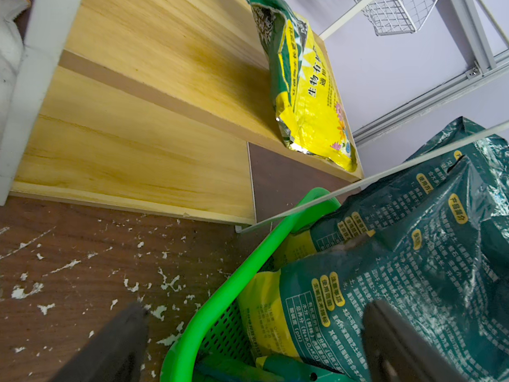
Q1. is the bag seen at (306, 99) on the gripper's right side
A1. yep

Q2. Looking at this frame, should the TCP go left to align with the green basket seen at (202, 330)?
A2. yep

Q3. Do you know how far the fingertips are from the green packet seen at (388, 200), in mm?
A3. 260 mm

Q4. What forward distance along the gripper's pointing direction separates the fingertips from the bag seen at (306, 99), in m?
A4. 0.143 m

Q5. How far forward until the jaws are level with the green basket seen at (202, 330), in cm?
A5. 8.0 cm

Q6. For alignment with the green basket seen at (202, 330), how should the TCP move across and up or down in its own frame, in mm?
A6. left by 40 mm and down by 131 mm

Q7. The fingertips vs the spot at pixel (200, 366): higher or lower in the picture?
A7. higher

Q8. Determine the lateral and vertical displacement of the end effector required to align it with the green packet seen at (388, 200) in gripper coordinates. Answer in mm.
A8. right by 152 mm and down by 88 mm

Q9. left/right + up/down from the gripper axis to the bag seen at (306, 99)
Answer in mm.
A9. right by 42 mm and up by 31 mm

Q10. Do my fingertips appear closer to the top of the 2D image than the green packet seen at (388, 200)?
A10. nope

